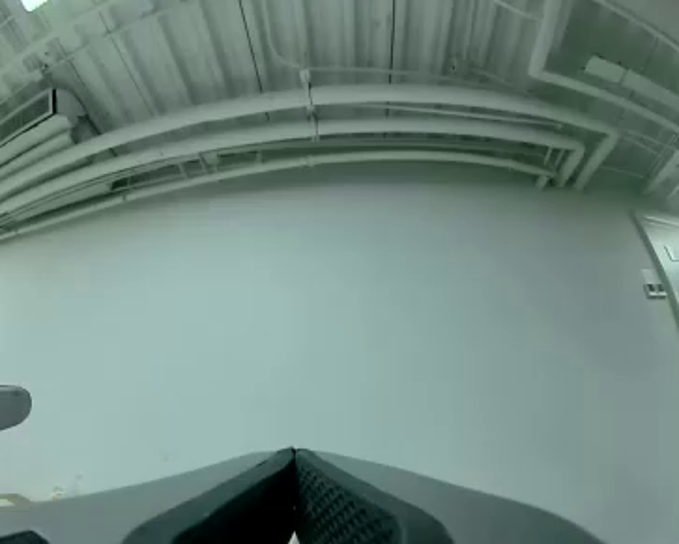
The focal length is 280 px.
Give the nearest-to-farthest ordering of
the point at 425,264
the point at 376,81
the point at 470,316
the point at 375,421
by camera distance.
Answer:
the point at 375,421 < the point at 470,316 < the point at 425,264 < the point at 376,81

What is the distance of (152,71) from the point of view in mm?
1242

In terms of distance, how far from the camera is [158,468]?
0.795 m

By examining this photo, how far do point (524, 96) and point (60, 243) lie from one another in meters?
3.072

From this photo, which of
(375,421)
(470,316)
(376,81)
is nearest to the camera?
(375,421)

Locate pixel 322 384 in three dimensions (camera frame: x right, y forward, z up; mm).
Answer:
(-58, 1014, -426)

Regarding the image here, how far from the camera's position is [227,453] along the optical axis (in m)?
0.853

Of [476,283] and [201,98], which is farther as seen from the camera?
[201,98]

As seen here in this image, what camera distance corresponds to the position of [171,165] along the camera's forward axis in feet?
5.119

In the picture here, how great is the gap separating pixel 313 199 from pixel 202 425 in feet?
4.132

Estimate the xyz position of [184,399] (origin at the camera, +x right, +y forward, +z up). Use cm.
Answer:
(-63.2, 96.2, -51.2)

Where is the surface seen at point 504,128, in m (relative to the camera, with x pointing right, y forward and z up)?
(0.873, 1.371, 0.773)

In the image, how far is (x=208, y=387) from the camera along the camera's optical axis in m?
0.994

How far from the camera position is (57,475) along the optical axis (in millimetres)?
695

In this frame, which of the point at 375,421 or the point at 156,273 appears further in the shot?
the point at 156,273

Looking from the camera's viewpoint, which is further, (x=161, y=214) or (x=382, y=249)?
(x=161, y=214)

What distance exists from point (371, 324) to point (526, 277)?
82.1cm

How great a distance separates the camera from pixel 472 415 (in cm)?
94.4

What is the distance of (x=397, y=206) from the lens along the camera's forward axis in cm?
152.9

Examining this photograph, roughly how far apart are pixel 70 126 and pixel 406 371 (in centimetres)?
220.8

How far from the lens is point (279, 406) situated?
3.160ft

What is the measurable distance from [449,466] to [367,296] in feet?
2.455

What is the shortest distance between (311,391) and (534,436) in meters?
0.901
